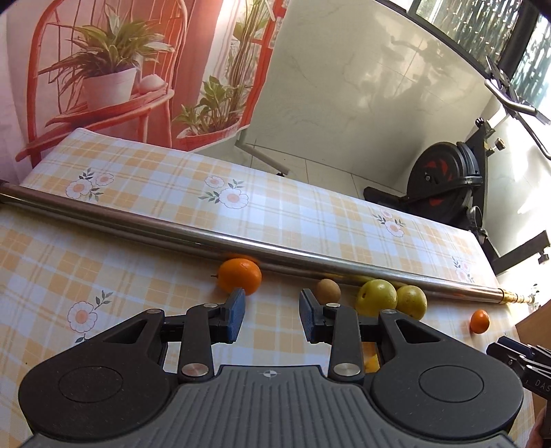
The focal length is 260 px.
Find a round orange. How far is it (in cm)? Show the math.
Position in the image: (239, 276)
Edges: (217, 274), (262, 278)
Size in pixels = √((262 − 217)² + (278 − 274)²) = 45 px
True size ≈ 4.1 cm
Distance from the camera = focal length × true size ÷ size in pixels = 260 × 4.1 ÷ 45 = 23.7 cm
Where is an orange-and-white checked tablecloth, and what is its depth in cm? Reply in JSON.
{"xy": [145, 262], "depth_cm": 23.4}
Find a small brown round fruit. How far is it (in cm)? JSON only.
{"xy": [329, 290], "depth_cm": 25.4}
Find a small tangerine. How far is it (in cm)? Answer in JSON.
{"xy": [479, 321], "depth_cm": 28.0}
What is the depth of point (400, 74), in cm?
101.1
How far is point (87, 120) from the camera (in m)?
0.42
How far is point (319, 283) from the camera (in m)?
0.26
